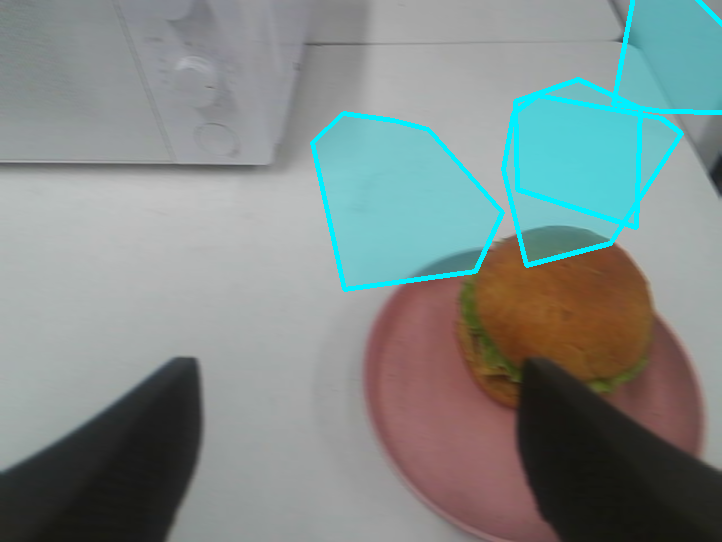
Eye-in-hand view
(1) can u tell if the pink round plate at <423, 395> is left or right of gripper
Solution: Right
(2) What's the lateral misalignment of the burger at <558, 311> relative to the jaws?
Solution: Right: 0.110 metres
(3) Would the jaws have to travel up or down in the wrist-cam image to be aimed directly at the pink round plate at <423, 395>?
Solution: Down
